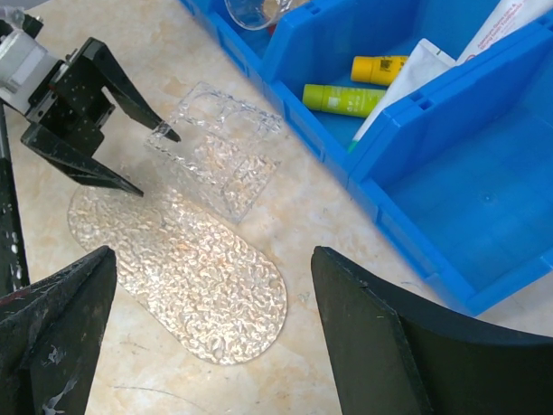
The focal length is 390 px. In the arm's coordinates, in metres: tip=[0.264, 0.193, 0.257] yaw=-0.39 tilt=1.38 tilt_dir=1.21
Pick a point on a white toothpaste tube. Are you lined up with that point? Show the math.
White toothpaste tube: pixel (517, 7)
Going straight down, the gripper lands at: (260, 350)
Offset right in the picture ≈ 0.255 m
Offset up in the picture ≈ 0.270 m
Picture right, in the arm's axes = (cos(yaw), sin(yaw)) = (cos(-0.39), sin(-0.39)) = (0.925, -0.380)
Picture up, in the arm's axes = (-sin(yaw), cos(yaw)) = (0.380, 0.925)
Move = offset right × picture right + offset up × picture up = 0.255 × (0.925, -0.380) + 0.270 × (0.380, 0.925) = (0.338, 0.153) m
New position = tip + move = (0.264, 0.193) + (0.338, 0.153) = (0.602, 0.346) m
Distance to move = √(0.338² + 0.153²) = 0.371 m
Lined up (within 0.02 m)? 0.371 ≥ 0.02, so no
